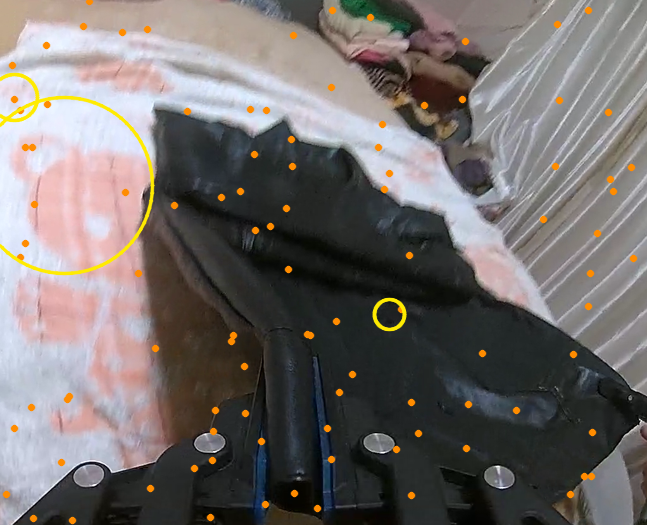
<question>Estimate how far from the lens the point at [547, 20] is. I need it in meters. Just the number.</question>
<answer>1.57</answer>
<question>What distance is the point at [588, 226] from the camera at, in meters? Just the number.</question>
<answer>1.48</answer>
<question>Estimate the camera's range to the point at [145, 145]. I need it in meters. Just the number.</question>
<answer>0.37</answer>
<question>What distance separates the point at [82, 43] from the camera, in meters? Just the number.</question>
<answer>0.45</answer>
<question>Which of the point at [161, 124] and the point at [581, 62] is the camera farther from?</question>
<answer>point at [581, 62]</answer>
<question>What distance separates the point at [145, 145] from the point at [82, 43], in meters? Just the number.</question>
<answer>0.30</answer>
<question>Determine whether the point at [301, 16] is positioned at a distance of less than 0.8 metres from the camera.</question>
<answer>No</answer>
